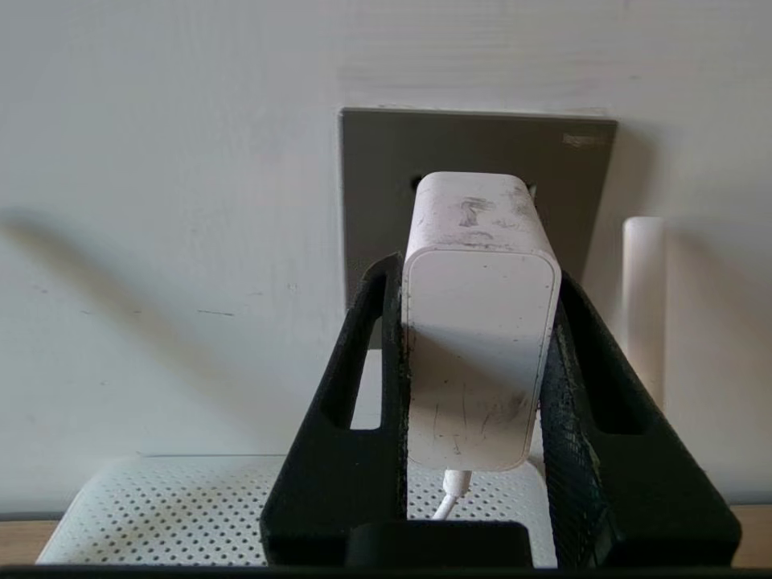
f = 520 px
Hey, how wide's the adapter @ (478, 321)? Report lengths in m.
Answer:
It's about 0.03 m across.
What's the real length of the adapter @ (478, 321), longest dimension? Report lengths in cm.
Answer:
Probably 7 cm.
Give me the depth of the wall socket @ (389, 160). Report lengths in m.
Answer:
It's about 0.17 m away.
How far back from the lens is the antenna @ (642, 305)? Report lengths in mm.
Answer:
Estimated at 192 mm.
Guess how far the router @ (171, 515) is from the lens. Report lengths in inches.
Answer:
Estimated at 9 in.
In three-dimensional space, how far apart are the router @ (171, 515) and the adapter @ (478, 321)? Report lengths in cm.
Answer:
About 19 cm apart.
